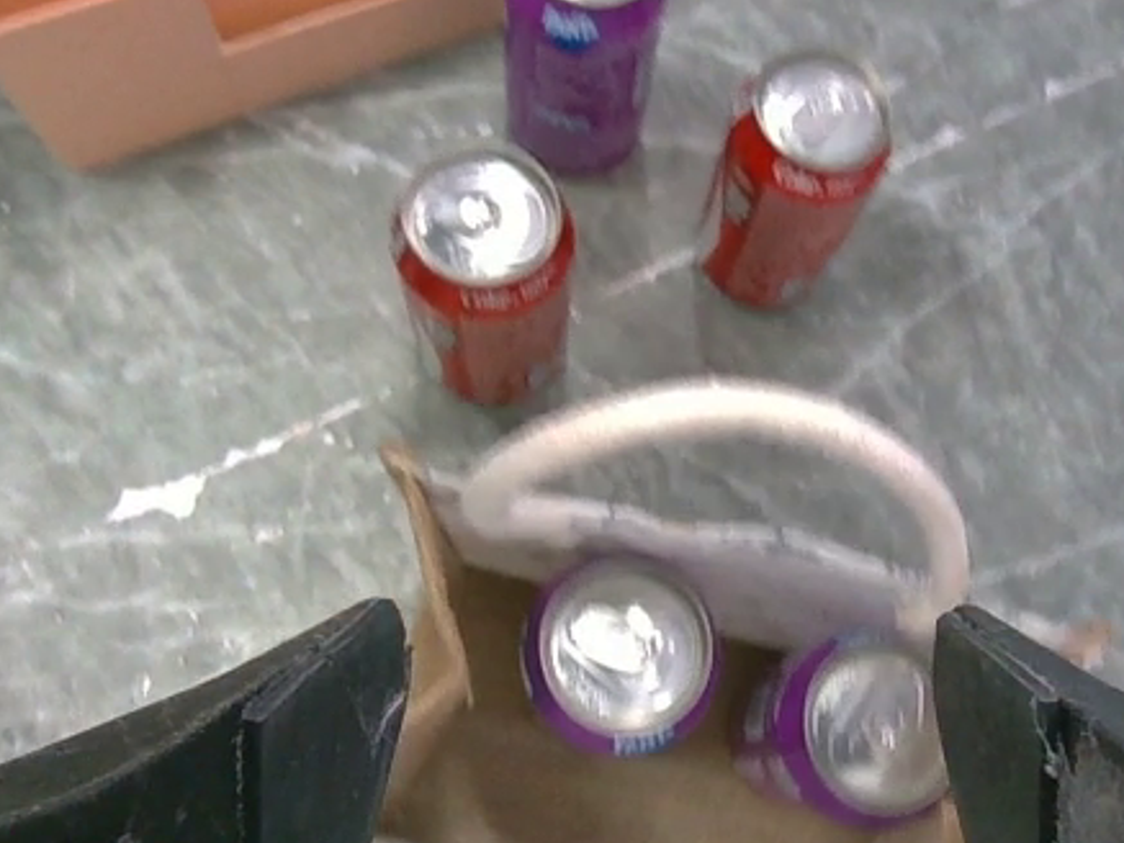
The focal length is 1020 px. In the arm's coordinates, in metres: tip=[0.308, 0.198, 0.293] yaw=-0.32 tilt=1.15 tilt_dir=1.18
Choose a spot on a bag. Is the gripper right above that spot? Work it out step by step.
Bag: pixel (636, 831)
Spot straight below the gripper: (611, 697)
Gap right in the picture ~ 0.019 m
Gap up in the picture ~ -0.045 m
Picture right, in the arm's axes = (cos(yaw), sin(yaw)) = (cos(-0.32), sin(-0.32)) = (0.949, -0.315)
Picture up, in the arm's axes = (-sin(yaw), cos(yaw)) = (0.315, 0.949)
Move = gap right * picture right + gap up * picture up = 0.019 * (0.949, -0.315) + (-0.045) * (0.315, 0.949) = (0.004, -0.049) m
Goal = tip + move = (0.308, 0.198) + (0.004, -0.049) = (0.312, 0.149) m
Length of the move = sqrt(0.004**2 + (-0.049)**2) = 0.049 m
Lined up (within 0.02 m)? 0.049 >= 0.02, so no
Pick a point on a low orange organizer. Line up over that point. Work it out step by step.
Low orange organizer: pixel (124, 16)
Spot straight below the gripper: (611, 697)
Gap right in the picture ~ -0.192 m
Gap up in the picture ~ 0.256 m
Picture right, in the arm's axes = (cos(yaw), sin(yaw)) = (cos(-0.32), sin(-0.32)) = (0.949, -0.315)
Picture up, in the arm's axes = (-sin(yaw), cos(yaw)) = (0.315, 0.949)
Move = gap right * picture right + gap up * picture up = -0.192 * (0.949, -0.315) + 0.256 * (0.315, 0.949) = (-0.102, 0.303) m
Goal = tip + move = (0.308, 0.198) + (-0.102, 0.303) = (0.206, 0.501) m
Length of the move = sqrt((-0.102)**2 + 0.303**2) = 0.320 m
Lined up to begin with (within 0.02 m)? 0.320 >= 0.02, so no
